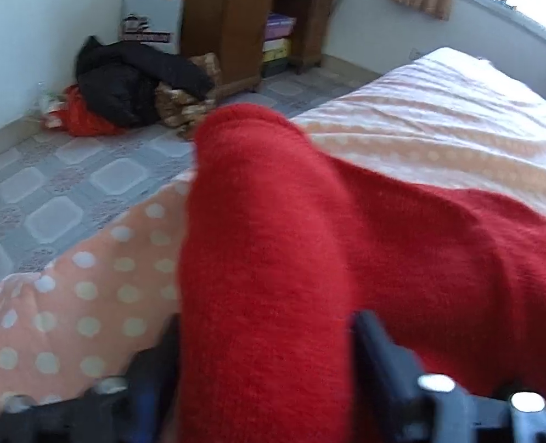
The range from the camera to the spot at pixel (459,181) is 0.219 m.
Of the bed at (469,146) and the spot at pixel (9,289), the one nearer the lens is the spot at pixel (9,289).
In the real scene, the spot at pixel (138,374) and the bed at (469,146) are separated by 0.300 m, point to point.
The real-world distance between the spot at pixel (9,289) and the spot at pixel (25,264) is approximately 0.831 m.
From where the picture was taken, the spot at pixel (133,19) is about 1.264 m away.
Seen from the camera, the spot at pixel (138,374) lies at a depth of 0.073 m.
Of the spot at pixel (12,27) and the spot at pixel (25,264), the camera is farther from the spot at pixel (12,27).
